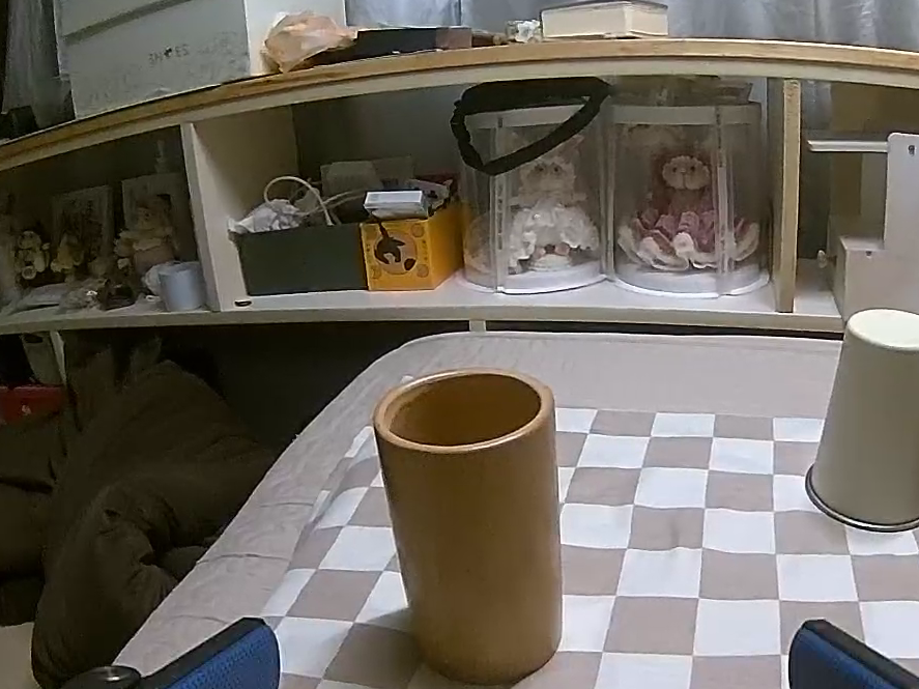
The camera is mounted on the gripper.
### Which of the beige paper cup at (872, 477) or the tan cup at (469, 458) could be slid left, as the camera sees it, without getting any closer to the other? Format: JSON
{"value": "the tan cup"}

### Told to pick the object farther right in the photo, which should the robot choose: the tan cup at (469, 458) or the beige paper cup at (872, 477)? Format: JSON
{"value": "the beige paper cup"}

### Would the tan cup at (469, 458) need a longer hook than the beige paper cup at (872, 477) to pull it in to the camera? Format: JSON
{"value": "no"}

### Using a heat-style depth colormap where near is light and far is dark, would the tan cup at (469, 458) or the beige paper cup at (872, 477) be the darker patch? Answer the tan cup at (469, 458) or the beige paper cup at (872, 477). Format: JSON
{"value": "the beige paper cup"}

